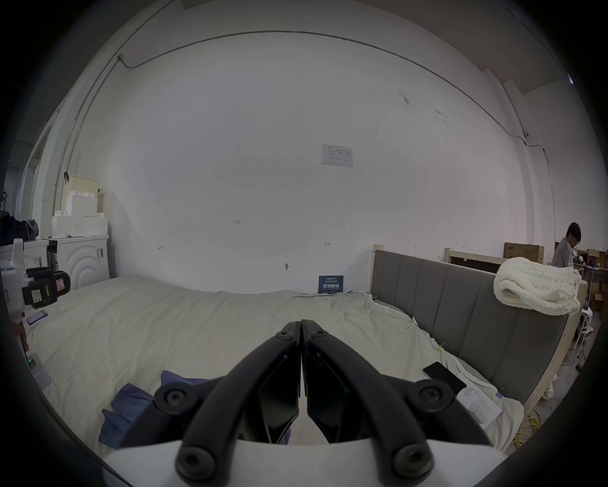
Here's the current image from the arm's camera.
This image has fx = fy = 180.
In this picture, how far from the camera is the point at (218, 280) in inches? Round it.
45
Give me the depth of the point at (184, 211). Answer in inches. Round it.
43
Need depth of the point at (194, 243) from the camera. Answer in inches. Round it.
44
